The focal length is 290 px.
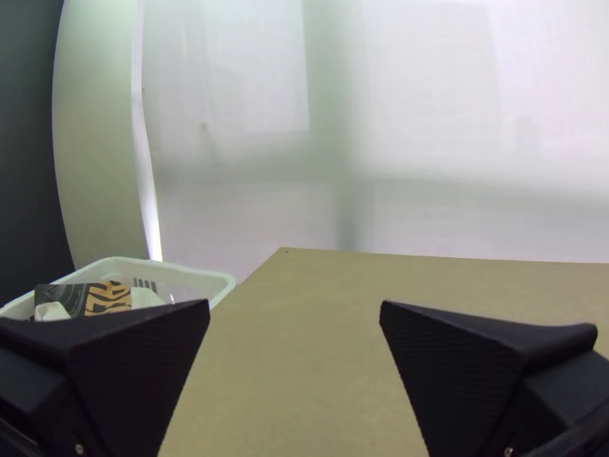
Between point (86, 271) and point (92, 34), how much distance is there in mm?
797

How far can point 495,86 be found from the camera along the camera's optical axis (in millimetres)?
461

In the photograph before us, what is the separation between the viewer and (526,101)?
445 mm

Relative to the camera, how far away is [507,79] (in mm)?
446

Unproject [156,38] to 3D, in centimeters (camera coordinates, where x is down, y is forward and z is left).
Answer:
(-52.2, 59.6, 39.5)

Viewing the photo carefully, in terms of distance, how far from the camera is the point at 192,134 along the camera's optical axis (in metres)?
0.656

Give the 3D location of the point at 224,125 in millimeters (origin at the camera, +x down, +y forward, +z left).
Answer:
(-239, 630, 183)

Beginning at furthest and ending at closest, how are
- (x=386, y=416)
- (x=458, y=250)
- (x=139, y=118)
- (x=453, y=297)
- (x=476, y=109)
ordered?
1. (x=139, y=118)
2. (x=458, y=250)
3. (x=476, y=109)
4. (x=453, y=297)
5. (x=386, y=416)

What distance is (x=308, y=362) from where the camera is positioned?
280mm

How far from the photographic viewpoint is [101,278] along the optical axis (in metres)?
0.568

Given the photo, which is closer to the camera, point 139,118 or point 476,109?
point 476,109

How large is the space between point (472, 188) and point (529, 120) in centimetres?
21.3

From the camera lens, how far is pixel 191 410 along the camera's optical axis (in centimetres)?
21.0

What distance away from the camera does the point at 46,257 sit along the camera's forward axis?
823mm

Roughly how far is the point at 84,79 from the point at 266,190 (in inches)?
30.47

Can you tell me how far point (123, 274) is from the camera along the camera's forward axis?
1.955 ft

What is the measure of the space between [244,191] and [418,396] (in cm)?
63.3

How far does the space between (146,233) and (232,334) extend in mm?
591

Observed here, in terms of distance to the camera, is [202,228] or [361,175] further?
[202,228]

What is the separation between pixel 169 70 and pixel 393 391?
2.641 ft

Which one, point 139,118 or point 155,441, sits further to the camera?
point 139,118

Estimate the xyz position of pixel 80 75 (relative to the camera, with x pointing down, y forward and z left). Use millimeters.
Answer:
(-532, 675, 758)

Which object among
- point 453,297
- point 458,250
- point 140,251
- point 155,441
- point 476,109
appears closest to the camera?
point 155,441
